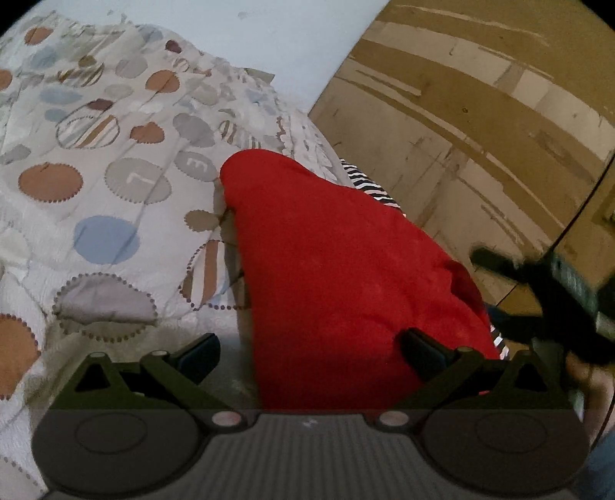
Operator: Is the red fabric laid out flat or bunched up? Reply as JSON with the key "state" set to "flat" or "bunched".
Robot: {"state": "bunched"}
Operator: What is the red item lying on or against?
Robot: the dotted bedding
Operator: Okay, point 223,250 versus point 394,106: which one's closer to the camera?
Robot: point 223,250
Operator: does point 175,103 sit further than 700 millimeters away from the lens
Robot: Nope
Operator: Depth-wise, point 451,374 or the dotted quilt at pixel 115,184: which comes first?
Robot: point 451,374
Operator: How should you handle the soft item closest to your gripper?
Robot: Pinch a fold of the fabric firmly and lift it slowly so that it doesn't drag the bedding along.
